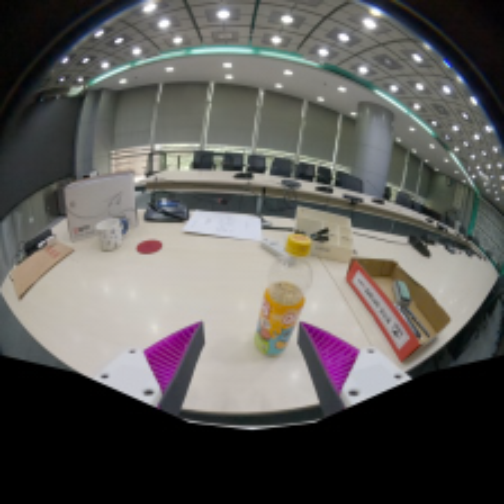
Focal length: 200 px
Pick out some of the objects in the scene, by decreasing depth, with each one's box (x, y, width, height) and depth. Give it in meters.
1. black office chair: [315, 166, 18, 18], 5.657 m
2. black office chair: [295, 162, 20, 20], 5.233 m
3. black office chair: [270, 158, 22, 20], 4.945 m
4. black office chair: [248, 155, 18, 18], 4.817 m
5. black office chair: [223, 153, 20, 18], 4.544 m
6. black office chair: [191, 151, 25, 18], 4.349 m
7. black office chair: [335, 171, 27, 23], 3.234 m
8. black office chair: [396, 191, 16, 18], 3.137 m
9. black desk phone: [144, 191, 45, 32], 0.777 m
10. white paper sheet: [184, 212, 77, 29], 0.763 m
11. white box: [295, 207, 58, 56], 0.620 m
12. red round coaster: [137, 241, 25, 13], 0.579 m
13. white mug: [94, 218, 34, 34], 0.499 m
14. red cardboard box: [346, 259, 104, 103], 0.443 m
15. orange juice bottle: [254, 234, 59, 122], 0.233 m

